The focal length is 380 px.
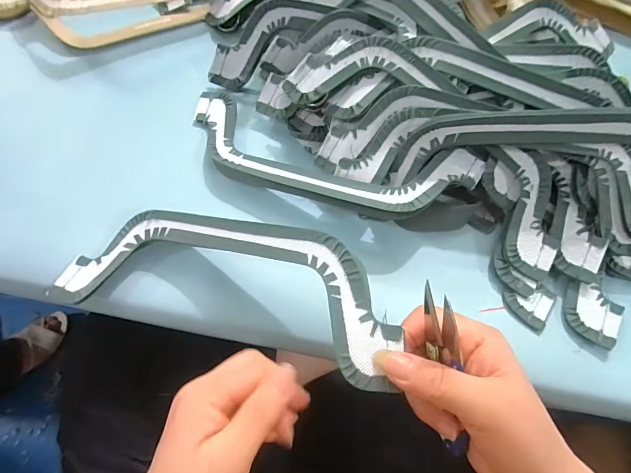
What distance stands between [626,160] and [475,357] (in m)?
0.214

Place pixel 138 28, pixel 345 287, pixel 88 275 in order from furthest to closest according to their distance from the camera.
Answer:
pixel 138 28
pixel 88 275
pixel 345 287

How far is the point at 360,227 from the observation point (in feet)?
1.081

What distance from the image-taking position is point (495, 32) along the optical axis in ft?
1.097

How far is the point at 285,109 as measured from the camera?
0.352 metres

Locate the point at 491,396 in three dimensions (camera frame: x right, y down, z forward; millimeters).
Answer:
(88, 80, 188)

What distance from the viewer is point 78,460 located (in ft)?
1.145

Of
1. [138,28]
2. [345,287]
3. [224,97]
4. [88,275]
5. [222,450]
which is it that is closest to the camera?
[222,450]

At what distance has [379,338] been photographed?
215 millimetres

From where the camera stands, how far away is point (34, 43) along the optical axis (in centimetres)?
39.6

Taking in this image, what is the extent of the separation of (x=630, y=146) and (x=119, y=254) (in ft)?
1.318

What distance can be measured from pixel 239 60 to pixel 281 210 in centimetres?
15.6

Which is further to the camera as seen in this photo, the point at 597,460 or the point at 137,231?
the point at 597,460

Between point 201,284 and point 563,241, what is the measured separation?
11.75 inches

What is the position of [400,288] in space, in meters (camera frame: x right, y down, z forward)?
(0.072, 0.044, 0.318)

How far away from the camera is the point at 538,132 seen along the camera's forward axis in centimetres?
29.8

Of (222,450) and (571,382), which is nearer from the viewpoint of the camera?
(222,450)

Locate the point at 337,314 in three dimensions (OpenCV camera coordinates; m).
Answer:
(0.013, 0.046, 0.220)

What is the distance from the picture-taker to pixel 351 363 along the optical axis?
8.33 inches

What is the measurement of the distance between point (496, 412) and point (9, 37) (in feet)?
1.805

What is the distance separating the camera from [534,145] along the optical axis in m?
0.303

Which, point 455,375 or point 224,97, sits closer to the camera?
point 455,375

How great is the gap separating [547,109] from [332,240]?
206mm
